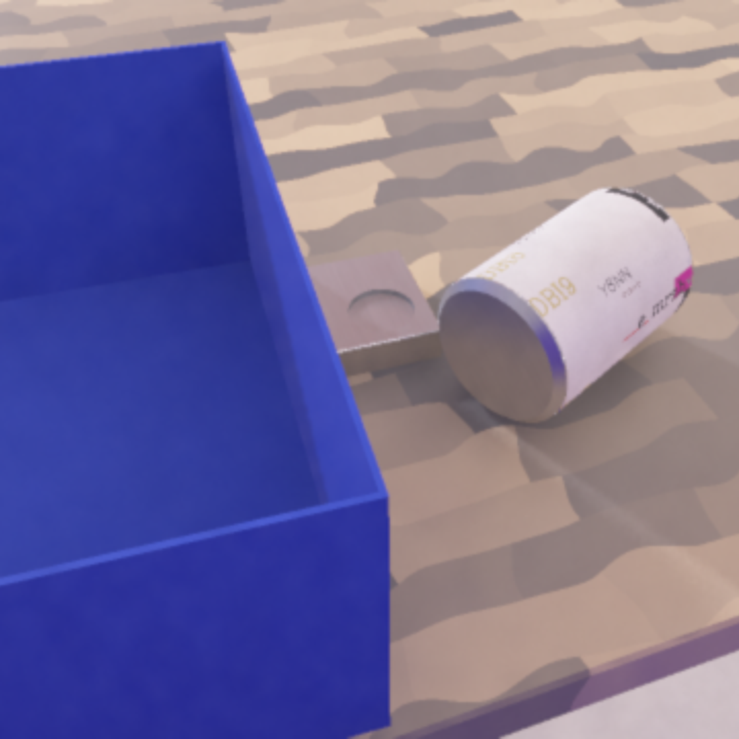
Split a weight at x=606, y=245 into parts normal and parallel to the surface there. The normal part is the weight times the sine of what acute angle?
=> 72 degrees.
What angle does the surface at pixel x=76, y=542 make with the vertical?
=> 90 degrees.
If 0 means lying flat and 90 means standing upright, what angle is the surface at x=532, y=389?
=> 90 degrees.
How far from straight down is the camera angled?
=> 47 degrees.
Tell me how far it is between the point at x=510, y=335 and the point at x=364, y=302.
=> 4.1 inches.
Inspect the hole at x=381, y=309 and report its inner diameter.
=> 1.3 inches.
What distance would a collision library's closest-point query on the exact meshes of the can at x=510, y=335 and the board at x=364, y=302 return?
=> 0.4 inches.
